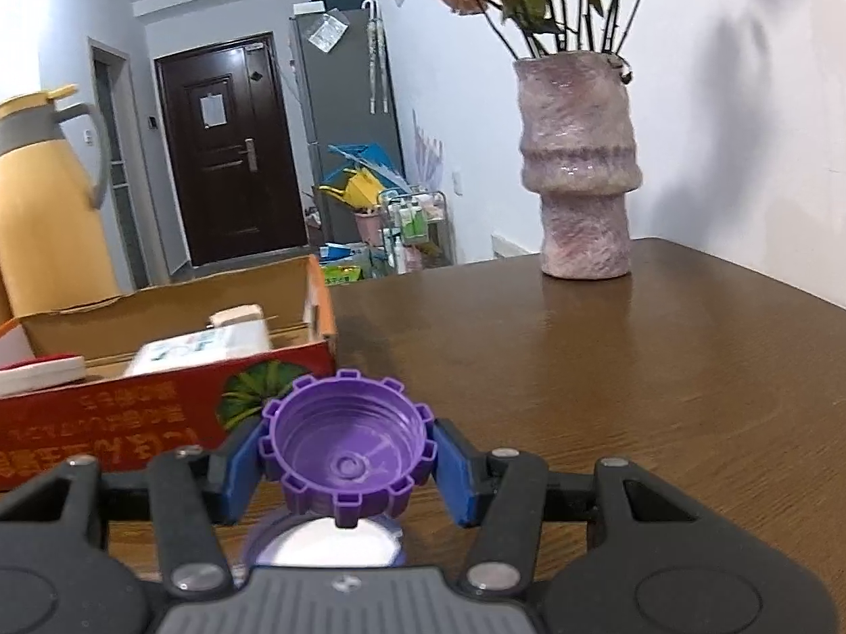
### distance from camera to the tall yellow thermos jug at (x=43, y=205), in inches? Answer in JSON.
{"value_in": 18.7}

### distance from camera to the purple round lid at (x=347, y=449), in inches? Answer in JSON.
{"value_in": 5.5}

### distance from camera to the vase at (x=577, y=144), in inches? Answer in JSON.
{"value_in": 17.6}

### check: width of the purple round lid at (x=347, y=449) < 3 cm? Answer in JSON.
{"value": false}

